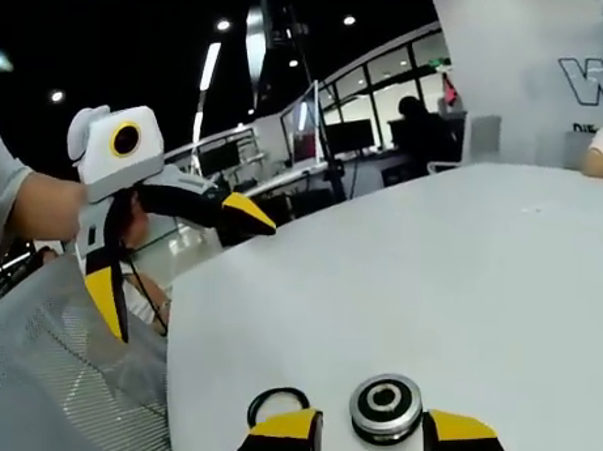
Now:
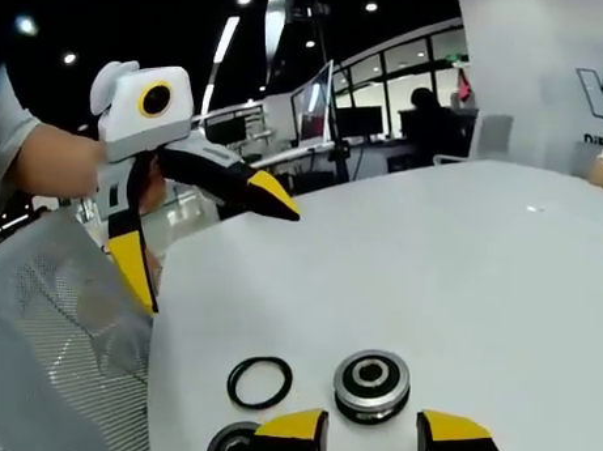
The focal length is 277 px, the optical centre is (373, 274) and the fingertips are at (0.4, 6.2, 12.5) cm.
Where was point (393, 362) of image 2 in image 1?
[404, 385]
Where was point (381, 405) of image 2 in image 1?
[396, 427]
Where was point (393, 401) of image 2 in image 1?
[407, 423]
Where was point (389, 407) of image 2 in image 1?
[404, 428]
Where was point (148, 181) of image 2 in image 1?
[131, 217]
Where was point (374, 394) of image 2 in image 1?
[389, 417]
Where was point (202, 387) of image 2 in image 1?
[221, 419]
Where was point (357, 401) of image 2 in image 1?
[373, 425]
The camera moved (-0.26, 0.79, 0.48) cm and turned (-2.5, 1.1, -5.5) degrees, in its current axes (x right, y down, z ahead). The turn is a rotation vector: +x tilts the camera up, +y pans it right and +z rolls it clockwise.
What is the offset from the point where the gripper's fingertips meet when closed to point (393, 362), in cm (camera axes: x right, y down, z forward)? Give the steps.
In image 1: (404, 385)
Lens distortion: small
With the camera's turn undone = (404, 385) rotated by (2.5, -1.1, 5.5) degrees = (388, 373)
Shift in y = 373 − 362 = 11 px
Pixels from centre = 373 − 274 = 99 px
Depth = (focal length × move down − pixels from centre × move ahead) ÷ shift = (277 × 0.79 − 99 × 0.48) ÷ 11 = (218.83 − 47.52) ÷ 11 = 171.31 ÷ 11 = 15.6 cm
Right of the camera ≈ 1.2 cm
Down from the camera ≈ 5.1 cm
From the fingertips = (right, down, depth) − fingertips = (1.2, 5.1, 15.6) − (0.4, 6.2, 12.5) = (0.8, -1.1, 3.1) cm
Between the fingers? no
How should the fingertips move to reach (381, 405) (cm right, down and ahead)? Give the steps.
In image 1: (396, 427)
Lens distortion: too large to triangulate
Depth ≈ 13.1 cm
Right of the camera ≈ 0.4 cm
Down from the camera ≈ 6.7 cm
From the fingertips = (right, down, depth) − fingertips = (0.4, 6.7, 13.1) − (0.4, 6.2, 12.5) = (0.0, 0.5, 0.6) cm
Between the fingers? maybe
